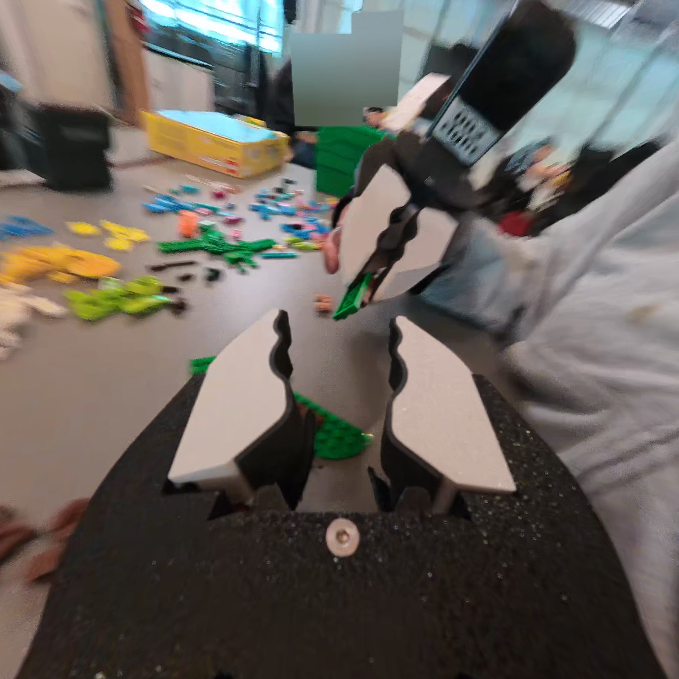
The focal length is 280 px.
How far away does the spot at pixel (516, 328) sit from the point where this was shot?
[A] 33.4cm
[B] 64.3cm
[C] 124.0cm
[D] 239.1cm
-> A
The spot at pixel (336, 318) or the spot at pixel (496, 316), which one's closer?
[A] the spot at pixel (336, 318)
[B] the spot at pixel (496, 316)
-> A
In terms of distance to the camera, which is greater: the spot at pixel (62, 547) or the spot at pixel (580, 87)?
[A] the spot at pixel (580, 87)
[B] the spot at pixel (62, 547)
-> A
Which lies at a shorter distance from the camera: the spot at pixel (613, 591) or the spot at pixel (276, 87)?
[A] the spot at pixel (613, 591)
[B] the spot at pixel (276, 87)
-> A
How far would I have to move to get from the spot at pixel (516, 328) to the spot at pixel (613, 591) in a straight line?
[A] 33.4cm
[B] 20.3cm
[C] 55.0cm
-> A
